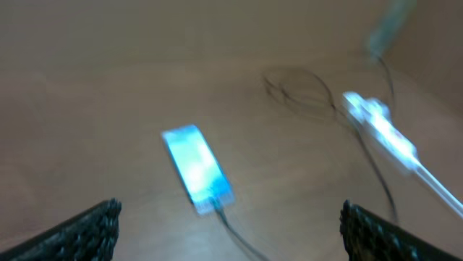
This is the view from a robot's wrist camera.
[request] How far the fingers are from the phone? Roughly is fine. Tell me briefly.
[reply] 33 cm from the fingertips.
